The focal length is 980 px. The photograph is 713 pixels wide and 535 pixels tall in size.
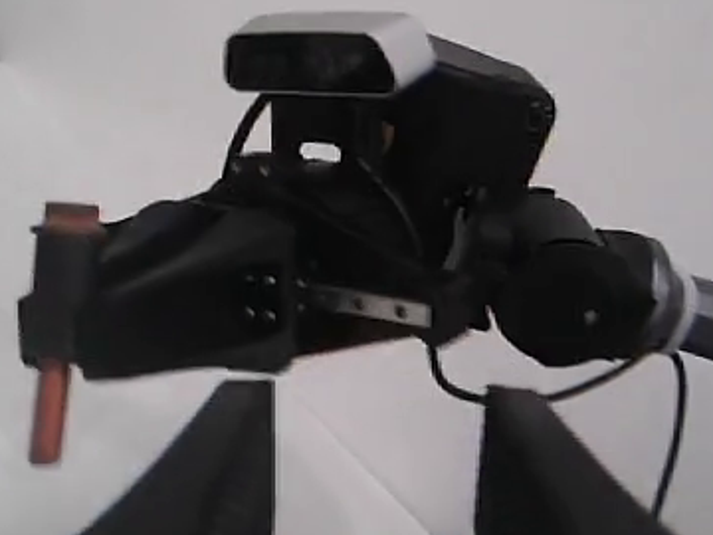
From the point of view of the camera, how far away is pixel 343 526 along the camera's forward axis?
31.19 inches

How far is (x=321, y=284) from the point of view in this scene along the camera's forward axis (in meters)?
0.315

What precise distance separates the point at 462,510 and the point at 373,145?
626 millimetres

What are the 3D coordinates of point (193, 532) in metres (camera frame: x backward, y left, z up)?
(-0.085, 0.014, -0.022)

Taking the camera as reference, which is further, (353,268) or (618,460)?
(618,460)

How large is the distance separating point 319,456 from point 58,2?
443 mm

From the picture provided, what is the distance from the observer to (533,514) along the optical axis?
0.092 metres

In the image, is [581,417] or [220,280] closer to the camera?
[220,280]

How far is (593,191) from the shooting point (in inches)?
30.24

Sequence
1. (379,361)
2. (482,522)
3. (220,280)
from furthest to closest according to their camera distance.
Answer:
1. (379,361)
2. (220,280)
3. (482,522)

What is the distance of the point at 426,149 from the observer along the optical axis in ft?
1.032

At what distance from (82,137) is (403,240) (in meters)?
0.603

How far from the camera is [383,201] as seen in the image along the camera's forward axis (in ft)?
0.985

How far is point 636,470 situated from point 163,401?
39.1 cm

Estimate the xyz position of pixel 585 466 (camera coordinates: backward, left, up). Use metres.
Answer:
(-0.097, -0.022, -0.019)

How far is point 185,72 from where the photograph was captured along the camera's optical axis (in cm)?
80.9

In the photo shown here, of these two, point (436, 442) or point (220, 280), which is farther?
point (436, 442)

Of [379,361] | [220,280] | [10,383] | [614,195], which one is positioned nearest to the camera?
[220,280]

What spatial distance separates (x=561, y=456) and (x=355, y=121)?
0.689 ft

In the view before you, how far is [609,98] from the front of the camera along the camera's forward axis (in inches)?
29.39

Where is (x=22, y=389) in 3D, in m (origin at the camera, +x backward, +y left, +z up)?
(-0.626, 0.210, -0.076)

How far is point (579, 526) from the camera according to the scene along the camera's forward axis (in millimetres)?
86

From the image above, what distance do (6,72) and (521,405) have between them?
2.673ft
